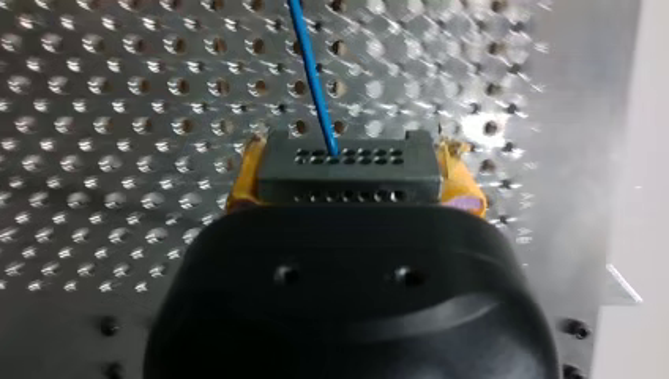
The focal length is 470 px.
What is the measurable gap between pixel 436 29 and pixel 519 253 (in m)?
0.13

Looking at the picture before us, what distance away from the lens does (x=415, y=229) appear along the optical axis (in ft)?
0.28

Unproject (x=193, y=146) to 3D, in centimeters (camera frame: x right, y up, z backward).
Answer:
(-7.4, 2.5, -24.9)

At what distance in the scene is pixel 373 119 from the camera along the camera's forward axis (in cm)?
24.7

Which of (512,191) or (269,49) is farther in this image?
(512,191)

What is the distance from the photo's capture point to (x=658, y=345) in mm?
300

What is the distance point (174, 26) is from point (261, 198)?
154 millimetres

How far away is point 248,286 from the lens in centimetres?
7.4

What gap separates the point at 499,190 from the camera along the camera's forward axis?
257 mm

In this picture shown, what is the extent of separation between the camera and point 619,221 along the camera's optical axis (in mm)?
279

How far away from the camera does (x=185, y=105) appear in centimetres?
24.3

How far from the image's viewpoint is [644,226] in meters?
0.28

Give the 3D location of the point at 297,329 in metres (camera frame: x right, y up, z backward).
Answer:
(-0.005, -0.019, -0.068)

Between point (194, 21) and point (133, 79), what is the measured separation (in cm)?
4.3

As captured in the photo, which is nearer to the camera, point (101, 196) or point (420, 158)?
point (420, 158)

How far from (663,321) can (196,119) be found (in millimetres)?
306

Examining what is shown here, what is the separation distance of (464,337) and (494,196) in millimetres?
202

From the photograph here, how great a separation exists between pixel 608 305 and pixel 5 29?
1.212 feet

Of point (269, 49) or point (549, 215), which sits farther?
point (549, 215)

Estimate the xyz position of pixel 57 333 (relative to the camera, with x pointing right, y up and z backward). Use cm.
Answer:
(-16.0, -8.1, -27.4)

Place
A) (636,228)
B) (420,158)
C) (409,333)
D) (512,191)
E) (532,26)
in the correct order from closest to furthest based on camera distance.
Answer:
(409,333) → (420,158) → (532,26) → (512,191) → (636,228)

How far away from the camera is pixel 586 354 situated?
0.28 meters

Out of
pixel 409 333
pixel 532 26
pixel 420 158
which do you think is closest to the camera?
pixel 409 333
